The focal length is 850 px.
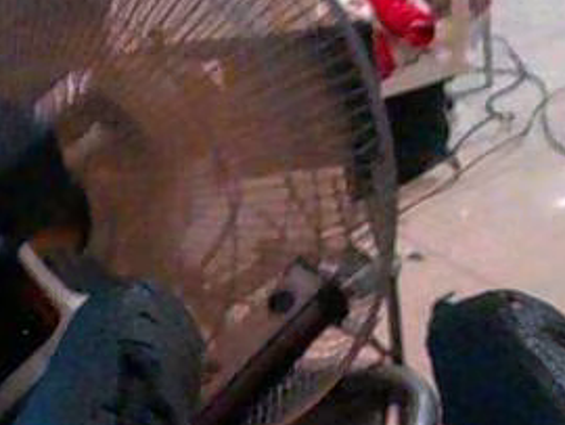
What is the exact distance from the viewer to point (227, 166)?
49.6 centimetres

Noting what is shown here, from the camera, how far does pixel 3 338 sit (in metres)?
0.126

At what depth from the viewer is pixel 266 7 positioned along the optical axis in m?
0.449

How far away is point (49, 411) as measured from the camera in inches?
3.08

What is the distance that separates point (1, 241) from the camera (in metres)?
0.117

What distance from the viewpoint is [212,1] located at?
45.2 cm

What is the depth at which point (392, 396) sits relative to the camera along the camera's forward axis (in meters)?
0.742

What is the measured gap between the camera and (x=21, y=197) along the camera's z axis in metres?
0.132

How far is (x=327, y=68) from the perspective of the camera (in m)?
0.452
